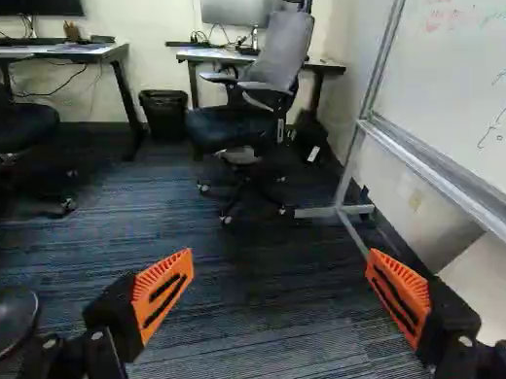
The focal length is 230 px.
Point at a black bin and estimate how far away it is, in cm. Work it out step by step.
Position in the image: (162, 104)
Opposite edges: (163, 90), (163, 141)
Apparent size = 141 − 90 = 51 px
Real size ≈ 44.8 cm
Distance from the camera = focal length × real size / apparent size = 230 × 44.8 / 51 = 202.0 cm
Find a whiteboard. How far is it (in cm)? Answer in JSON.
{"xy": [478, 84], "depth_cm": 60.0}
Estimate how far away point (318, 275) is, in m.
1.216
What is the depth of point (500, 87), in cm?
54.6
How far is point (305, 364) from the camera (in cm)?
89.8
